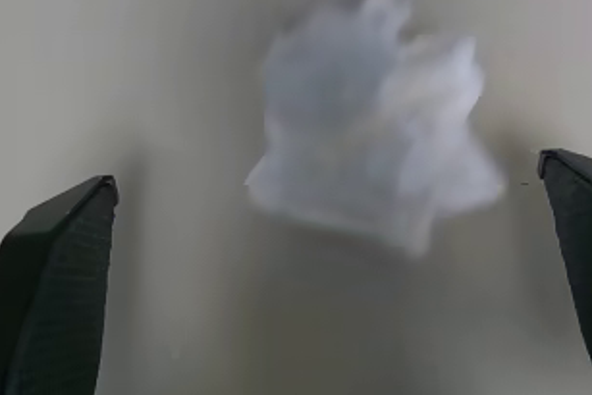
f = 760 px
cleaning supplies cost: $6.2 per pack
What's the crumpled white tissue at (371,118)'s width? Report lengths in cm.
4.8 centimeters
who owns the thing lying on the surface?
can't tell from the photo
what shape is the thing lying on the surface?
it's an irregular, rumpled shape with uneven edges.
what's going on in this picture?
a crumpled white tissue-like thing lies on a plain greyish surface, with two dark gripper fingers at the left and right edges.
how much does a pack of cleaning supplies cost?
it costs $6.2 per pack.
